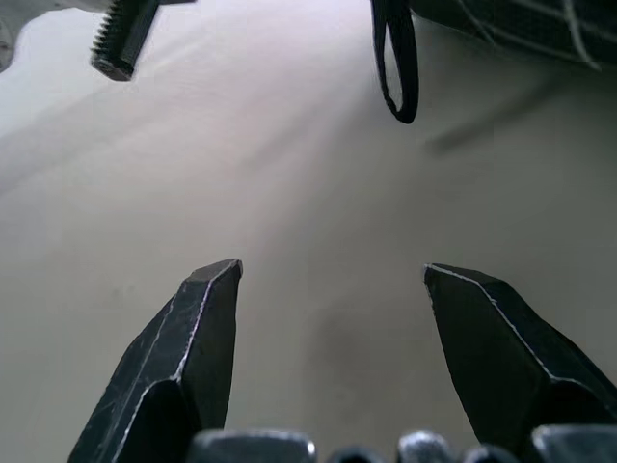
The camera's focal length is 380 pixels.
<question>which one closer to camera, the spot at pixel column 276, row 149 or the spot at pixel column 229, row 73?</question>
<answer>spot at pixel column 276, row 149</answer>
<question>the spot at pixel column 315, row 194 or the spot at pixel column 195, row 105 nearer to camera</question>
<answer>spot at pixel column 315, row 194</answer>
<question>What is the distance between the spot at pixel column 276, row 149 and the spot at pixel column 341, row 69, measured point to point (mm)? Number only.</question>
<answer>60</answer>
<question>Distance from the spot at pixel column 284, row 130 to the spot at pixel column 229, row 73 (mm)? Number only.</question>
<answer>76</answer>
